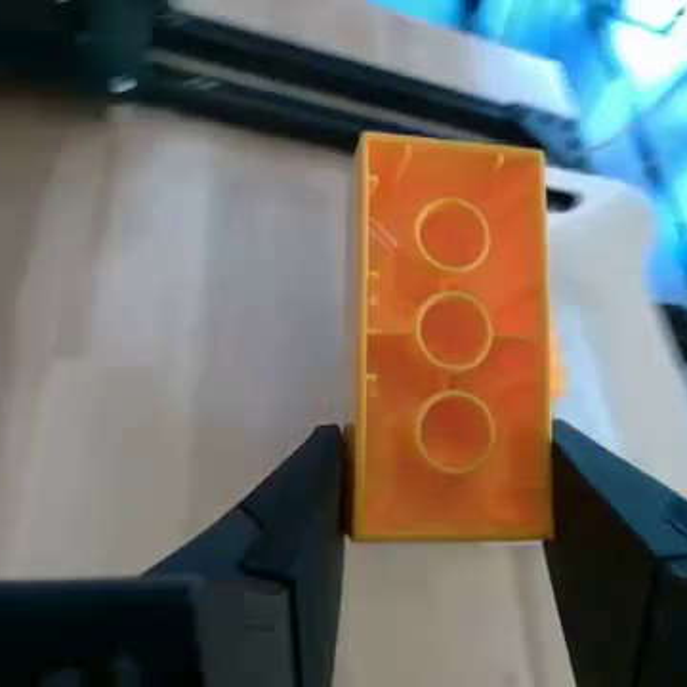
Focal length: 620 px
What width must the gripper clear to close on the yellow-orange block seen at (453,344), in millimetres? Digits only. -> 31
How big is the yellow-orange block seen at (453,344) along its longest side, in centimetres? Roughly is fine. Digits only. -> 6
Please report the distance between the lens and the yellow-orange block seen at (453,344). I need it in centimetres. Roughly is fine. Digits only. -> 10
